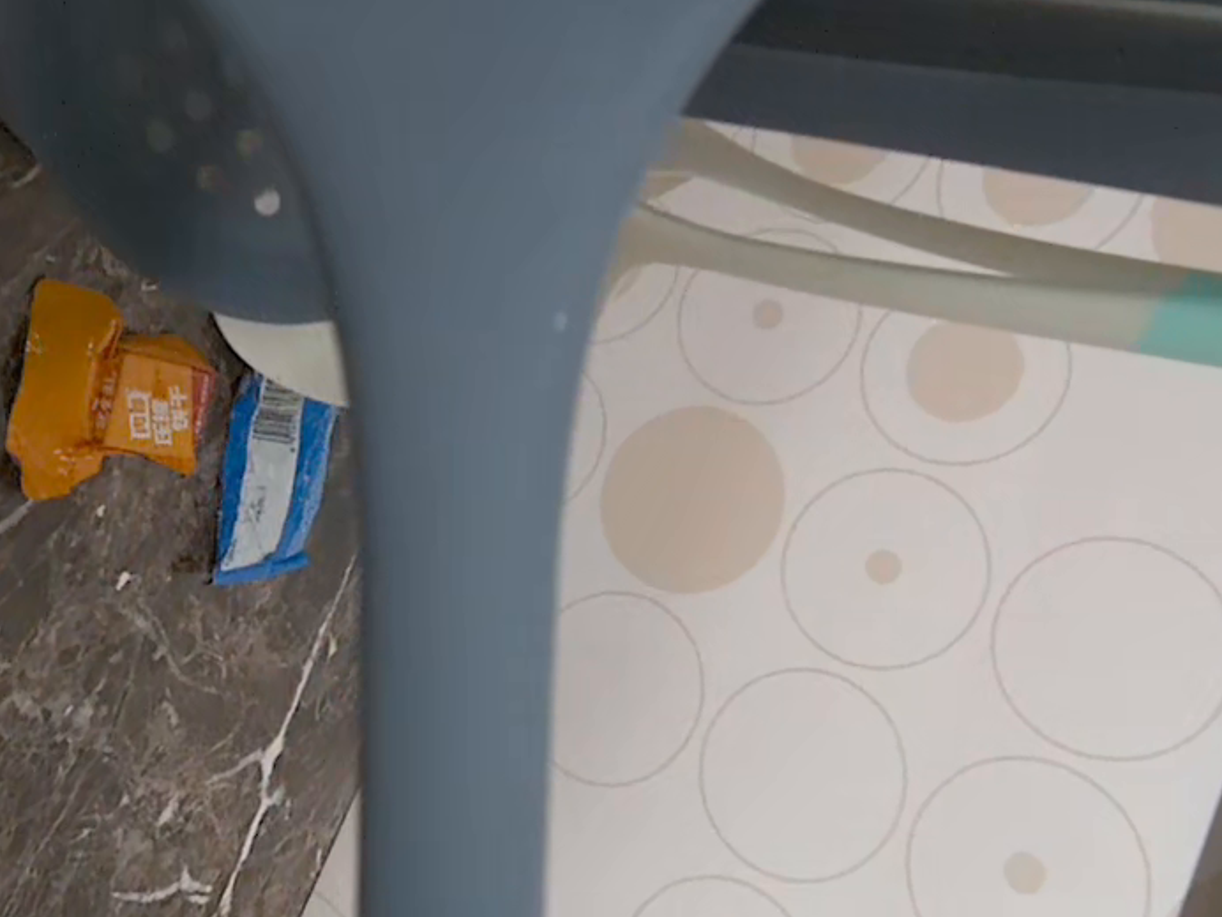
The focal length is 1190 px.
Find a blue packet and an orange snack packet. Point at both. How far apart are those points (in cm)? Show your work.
Blue packet: pixel (278, 433), depth ~ 47.0 cm
Orange snack packet: pixel (113, 389), depth ~ 39.3 cm
Offset in the image plane ~ 4.4 cm
Depth offset = 47.0 - 39.3 = 7.7 cm
Straight-line distance = sqrt(offset in the image plane**2 + depth offset**2) = sqrt(4.4**2 + 7.7**2) = 8.9 cm
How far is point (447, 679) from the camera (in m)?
0.072
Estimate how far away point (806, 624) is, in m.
0.636
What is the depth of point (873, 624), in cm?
62.2
